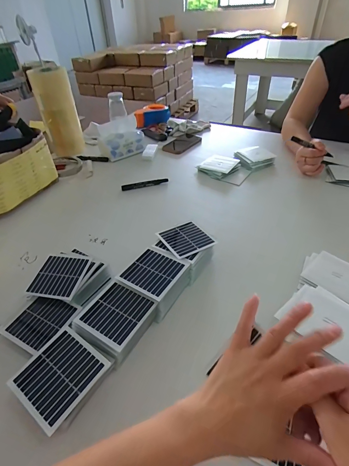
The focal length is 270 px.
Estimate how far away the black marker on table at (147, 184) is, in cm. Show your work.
Edges: (121, 188), (168, 180)
Real size ≈ 13.5 cm
Size in the image = √((168 - 121)² + (188 - 180)²) = 48 px
Distance from the camera = focal length · real size / size in the image = 270 · 13.5 / 48 = 75.9 cm
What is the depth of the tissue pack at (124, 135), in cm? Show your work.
Edges: (98, 147), (142, 132)
Real size ≈ 15.5 cm
Size in the image = √((142 - 98)² + (147 - 132)²) = 46 px
Distance from the camera = focal length · real size / size in the image = 270 · 15.5 / 46 = 91.0 cm
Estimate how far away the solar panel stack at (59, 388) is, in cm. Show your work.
Edges: (87, 343), (28, 412)
Real size ≈ 11.7 cm
Size in the image = √((87 - 28)² + (412 - 343)²) = 91 px
Distance from the camera = focal length · real size / size in the image = 270 · 11.7 / 91 = 34.7 cm
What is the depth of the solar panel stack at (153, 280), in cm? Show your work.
Edges: (150, 248), (159, 322)
Real size ≈ 12.8 cm
Size in the image = √((159 - 150)² + (322 - 248)²) = 75 px
Distance from the camera = focal length · real size / size in the image = 270 · 12.8 / 75 = 46.1 cm
